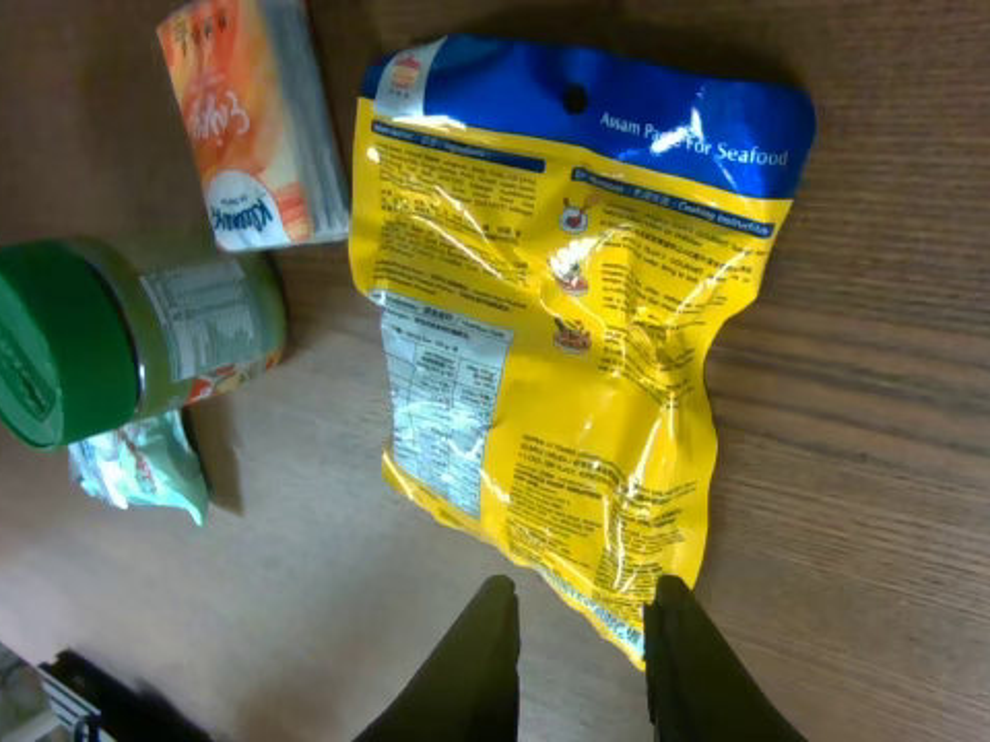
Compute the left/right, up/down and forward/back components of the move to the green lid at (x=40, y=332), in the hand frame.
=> 15.6 cm left, 0.1 cm up, 10.7 cm forward
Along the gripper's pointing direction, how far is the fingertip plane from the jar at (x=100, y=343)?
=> 11.5 cm
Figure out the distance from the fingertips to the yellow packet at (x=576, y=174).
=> 11.3 cm
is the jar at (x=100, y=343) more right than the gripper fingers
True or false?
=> false
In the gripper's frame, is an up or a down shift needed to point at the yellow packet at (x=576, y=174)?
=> up
